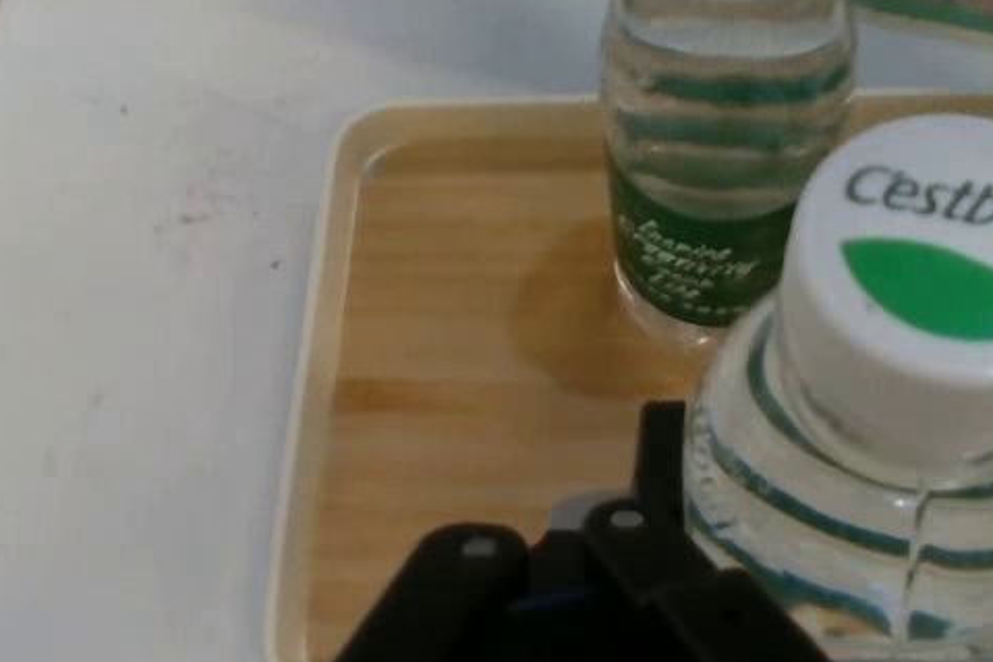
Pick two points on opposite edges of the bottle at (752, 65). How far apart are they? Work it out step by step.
Actual size ≈ 5.3 cm
Edges: (604, 65), (848, 65)
Apparent size = 848 − 604 = 244 px
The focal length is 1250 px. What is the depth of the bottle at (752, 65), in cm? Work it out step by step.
Distance = focal length × actual size ÷ apparent size = 1250 × 5.3 ÷ 244 = 27.2 cm
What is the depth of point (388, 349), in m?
0.393
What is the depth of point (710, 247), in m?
0.316
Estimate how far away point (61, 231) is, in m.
0.421
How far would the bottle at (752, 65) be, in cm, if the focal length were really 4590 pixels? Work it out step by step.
Distance = focal length × actual size ÷ apparent size = 4590 × 5.3 ÷ 244 = 99.7 cm
